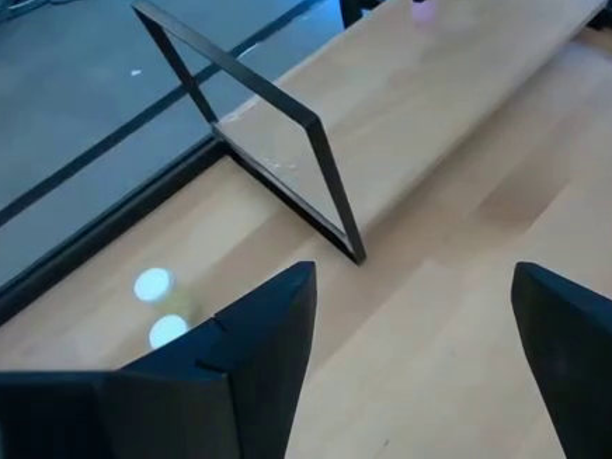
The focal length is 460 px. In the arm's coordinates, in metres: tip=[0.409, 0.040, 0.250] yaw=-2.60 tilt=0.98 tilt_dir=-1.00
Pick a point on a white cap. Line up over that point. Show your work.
White cap: at (166, 323)
Going straight down, the gripper lands at: (407, 453)
Offset right in the image ≈ -0.168 m
Offset up in the image ≈ 0.076 m
Image right, in the arm's axes = (cos(yaw), sin(yaw)) = (cos(-2.60), sin(-2.60)) = (-0.857, -0.516)
Image up, in the arm's axes = (-sin(yaw), cos(yaw)) = (0.516, -0.857)
Move = offset right × image right + offset up × image up = -0.168 × (-0.857, -0.516) + 0.076 × (0.516, -0.857) = (0.183, 0.022) m
Target = tip + move = (0.409, 0.040) + (0.183, 0.022) = (0.592, 0.062) m
Length of the move = √(0.183² + 0.022²) = 0.184 m
Already lined up (within 0.02 m)? 0.184 ≥ 0.02, so no
